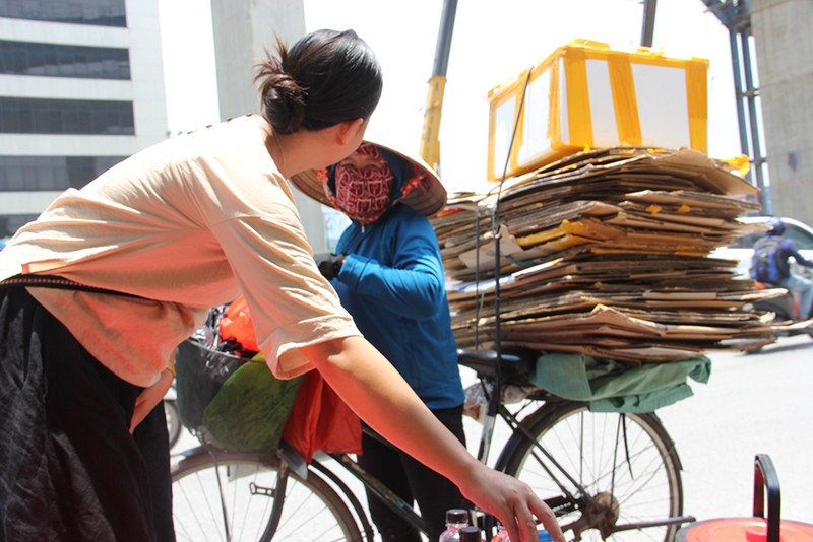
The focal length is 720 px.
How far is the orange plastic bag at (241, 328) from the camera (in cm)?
208.6
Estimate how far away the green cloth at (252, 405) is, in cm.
201.2
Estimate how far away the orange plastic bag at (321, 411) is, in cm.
211.9
